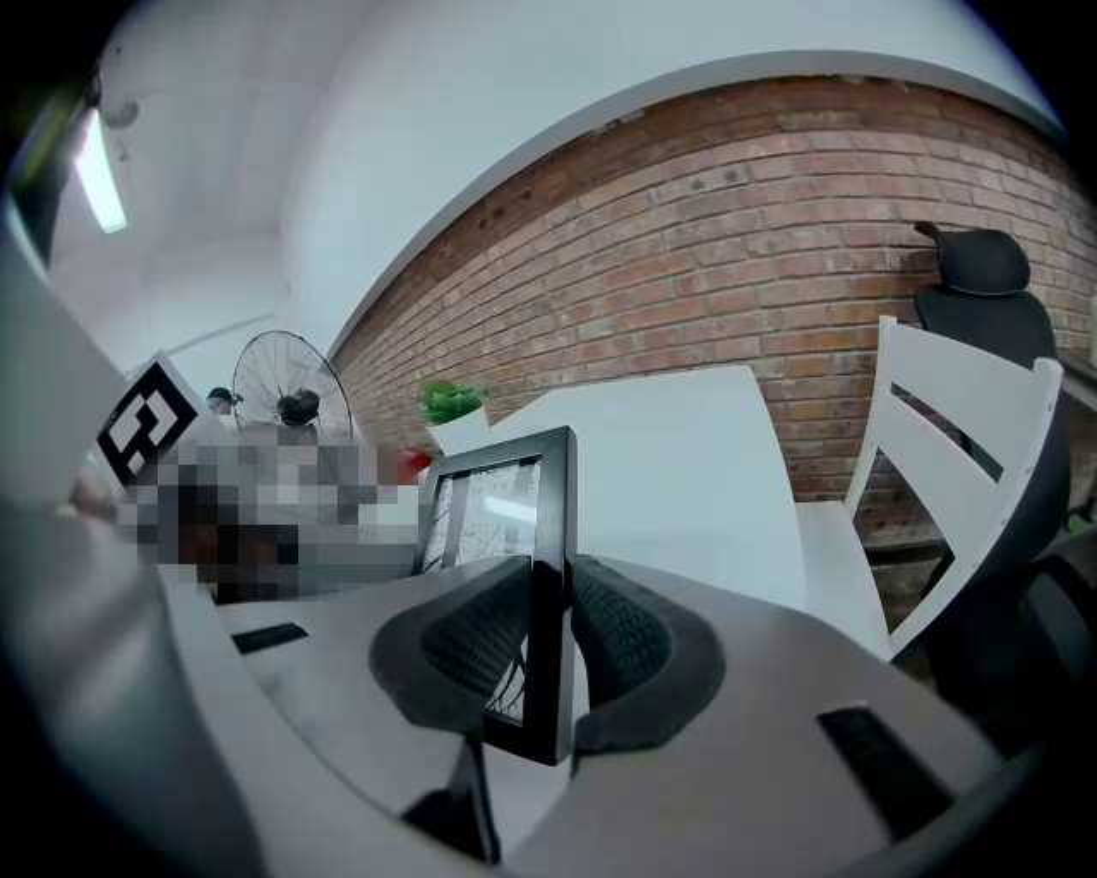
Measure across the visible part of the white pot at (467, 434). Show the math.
Actual span ≈ 9.2 cm
Edges: (437, 443), (487, 424)
Span in pixels = sqrt((487 - 437)^2 + (443 - 424)^2) = 53 px
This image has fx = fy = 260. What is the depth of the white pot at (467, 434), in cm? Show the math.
Depth = focal length * actual span / span in pixels = 260 * 9.2 / 53 = 45.1 cm
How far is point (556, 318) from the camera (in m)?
0.769
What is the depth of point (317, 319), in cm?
155.5
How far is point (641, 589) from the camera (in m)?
0.077
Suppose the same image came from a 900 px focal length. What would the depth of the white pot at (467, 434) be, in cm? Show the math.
Depth = focal length * actual span / span in pixels = 900 * 9.2 / 53 = 156.2 cm
